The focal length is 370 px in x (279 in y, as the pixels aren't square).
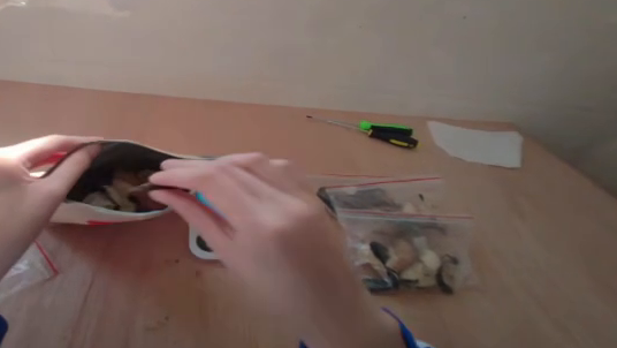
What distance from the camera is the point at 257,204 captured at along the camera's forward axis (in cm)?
17.7

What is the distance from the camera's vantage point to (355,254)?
45.9cm

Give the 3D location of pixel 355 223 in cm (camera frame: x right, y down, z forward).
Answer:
(4.6, 6.9, 48.3)

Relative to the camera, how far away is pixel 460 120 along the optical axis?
2.739ft

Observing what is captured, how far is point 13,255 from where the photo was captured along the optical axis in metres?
0.173

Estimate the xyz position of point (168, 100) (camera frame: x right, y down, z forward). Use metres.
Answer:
(-0.248, -0.170, 0.616)

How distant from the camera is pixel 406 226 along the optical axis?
0.509 m

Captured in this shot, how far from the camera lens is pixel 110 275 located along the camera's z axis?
372mm

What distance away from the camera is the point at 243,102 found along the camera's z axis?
67.6 cm

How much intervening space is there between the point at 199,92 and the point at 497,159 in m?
0.541

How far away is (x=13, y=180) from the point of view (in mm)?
170

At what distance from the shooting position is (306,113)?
0.708 m

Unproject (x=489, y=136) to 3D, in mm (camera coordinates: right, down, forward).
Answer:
(326, -105, 821)
